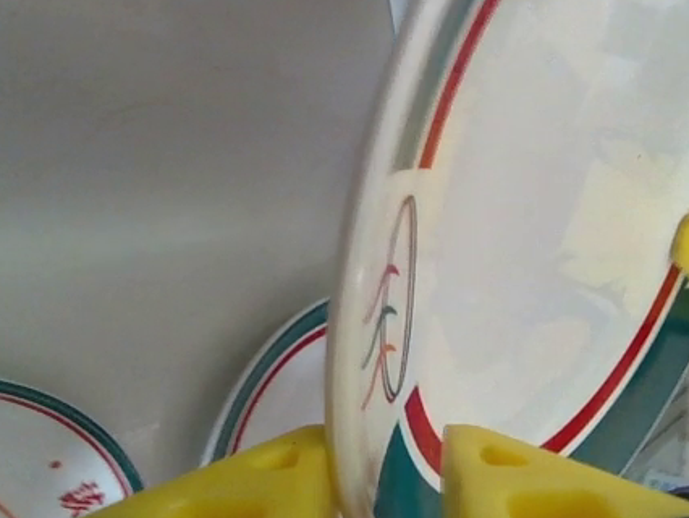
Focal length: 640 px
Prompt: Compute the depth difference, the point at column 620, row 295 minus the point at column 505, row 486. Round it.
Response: Estimated 11 cm.

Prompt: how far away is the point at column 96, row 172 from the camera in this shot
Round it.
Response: Somewhere near 24 cm.

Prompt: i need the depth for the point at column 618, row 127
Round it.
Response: Its depth is about 15 cm.

